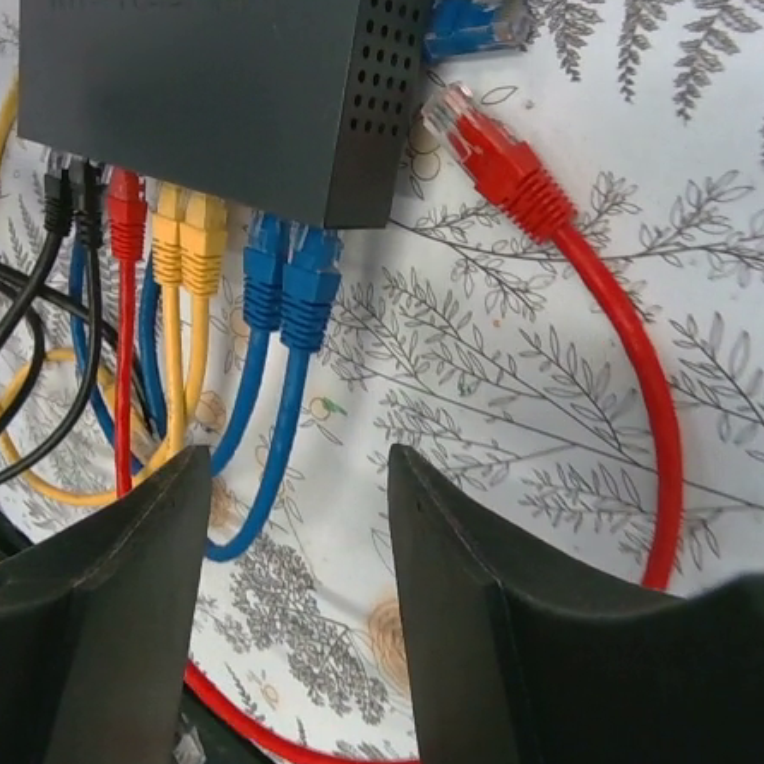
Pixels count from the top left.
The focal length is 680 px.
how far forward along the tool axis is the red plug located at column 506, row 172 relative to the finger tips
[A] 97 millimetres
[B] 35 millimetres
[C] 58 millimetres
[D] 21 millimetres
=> C
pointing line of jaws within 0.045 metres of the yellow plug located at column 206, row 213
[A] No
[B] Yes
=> B
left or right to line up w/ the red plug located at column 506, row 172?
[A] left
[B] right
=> B
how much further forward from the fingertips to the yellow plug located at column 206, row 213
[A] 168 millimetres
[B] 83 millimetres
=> B
